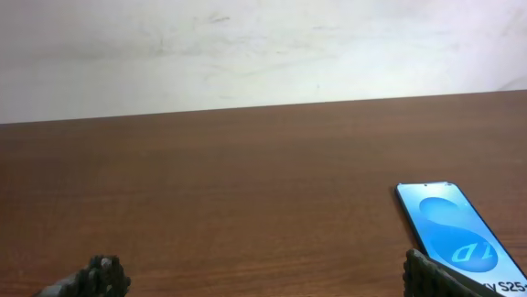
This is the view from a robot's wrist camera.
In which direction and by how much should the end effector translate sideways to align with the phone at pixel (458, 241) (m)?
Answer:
0.194 m right.
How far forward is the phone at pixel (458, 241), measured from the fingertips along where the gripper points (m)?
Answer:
0.163 m.
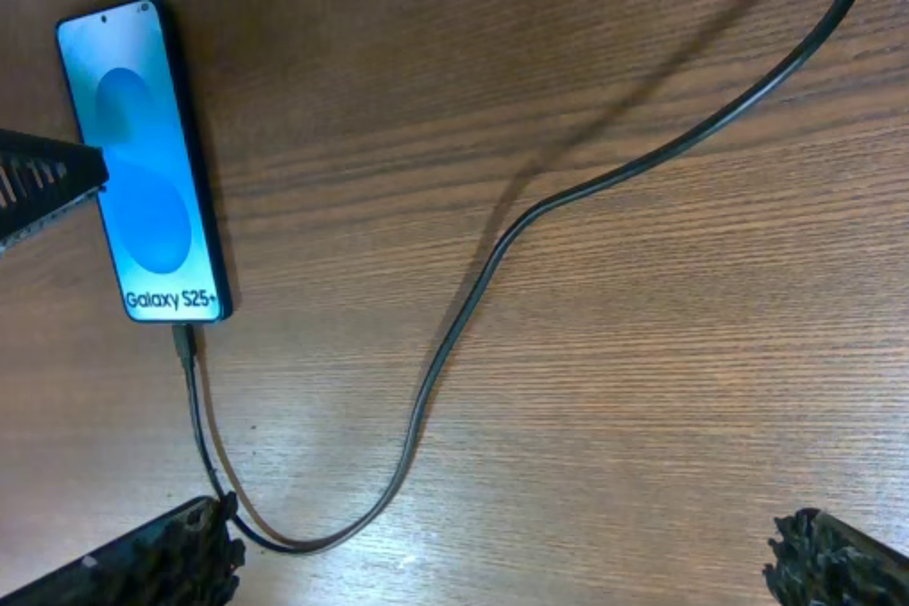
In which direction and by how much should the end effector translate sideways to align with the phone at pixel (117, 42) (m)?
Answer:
0.199 m left.
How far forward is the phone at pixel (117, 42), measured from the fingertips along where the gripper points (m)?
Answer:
0.246 m.
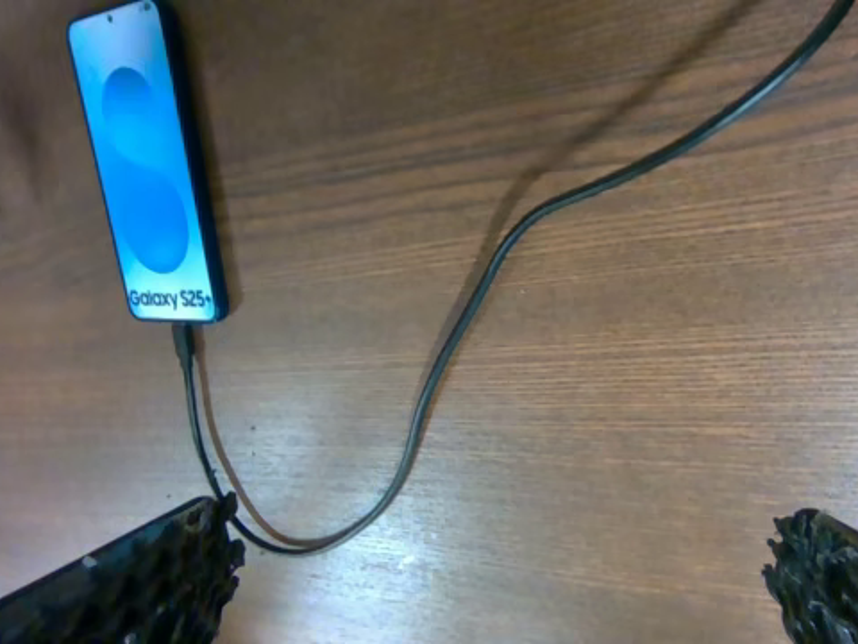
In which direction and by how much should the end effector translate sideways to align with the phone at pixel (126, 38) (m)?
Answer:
0.193 m left.
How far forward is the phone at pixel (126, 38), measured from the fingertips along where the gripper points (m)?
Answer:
0.244 m.
